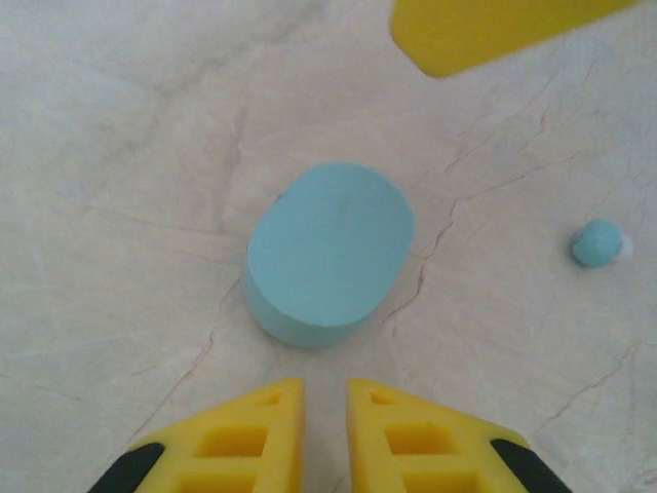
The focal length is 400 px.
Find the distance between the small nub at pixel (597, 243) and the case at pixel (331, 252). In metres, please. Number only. 0.12
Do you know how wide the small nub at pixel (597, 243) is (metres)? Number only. 0.02
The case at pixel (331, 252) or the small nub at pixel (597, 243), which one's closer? case
